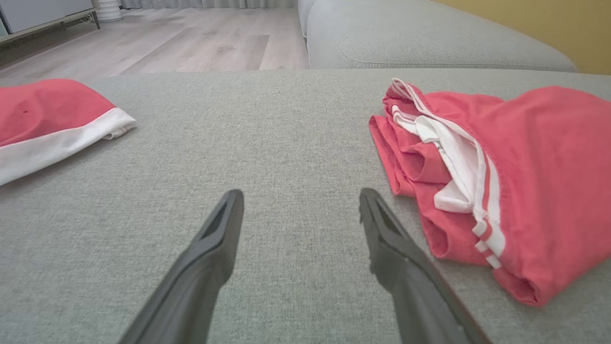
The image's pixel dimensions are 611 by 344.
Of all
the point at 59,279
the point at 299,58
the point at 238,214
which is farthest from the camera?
the point at 299,58

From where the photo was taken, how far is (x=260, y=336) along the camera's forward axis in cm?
13.3

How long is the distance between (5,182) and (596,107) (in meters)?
0.450

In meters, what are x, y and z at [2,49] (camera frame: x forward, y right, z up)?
(1.864, -2.071, 0.842)

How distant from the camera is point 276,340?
132mm

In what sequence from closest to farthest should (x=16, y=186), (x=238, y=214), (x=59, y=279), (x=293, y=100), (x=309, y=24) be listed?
(x=238, y=214)
(x=59, y=279)
(x=16, y=186)
(x=293, y=100)
(x=309, y=24)

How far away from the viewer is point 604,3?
0.614 m

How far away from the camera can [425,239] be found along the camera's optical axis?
17.0 cm

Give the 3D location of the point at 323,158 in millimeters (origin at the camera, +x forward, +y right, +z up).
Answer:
(226, 14, 10)

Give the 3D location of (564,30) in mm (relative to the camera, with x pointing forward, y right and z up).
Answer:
(712, 648, 353)

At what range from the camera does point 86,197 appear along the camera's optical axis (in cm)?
19.4

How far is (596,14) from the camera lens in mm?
633

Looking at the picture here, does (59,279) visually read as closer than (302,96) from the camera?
Yes

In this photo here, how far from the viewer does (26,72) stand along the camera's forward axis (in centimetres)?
152.9

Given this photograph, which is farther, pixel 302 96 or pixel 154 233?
pixel 302 96

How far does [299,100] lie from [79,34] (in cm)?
284.7

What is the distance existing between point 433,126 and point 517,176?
0.059 m

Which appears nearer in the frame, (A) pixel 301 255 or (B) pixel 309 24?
(A) pixel 301 255

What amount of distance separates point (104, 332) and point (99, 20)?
3366 millimetres

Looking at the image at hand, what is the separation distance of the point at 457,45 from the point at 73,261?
73.6 cm

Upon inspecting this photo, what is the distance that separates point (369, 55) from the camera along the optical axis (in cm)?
61.4

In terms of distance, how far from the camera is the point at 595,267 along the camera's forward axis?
159 millimetres

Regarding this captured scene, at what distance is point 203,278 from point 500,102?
28.0 centimetres
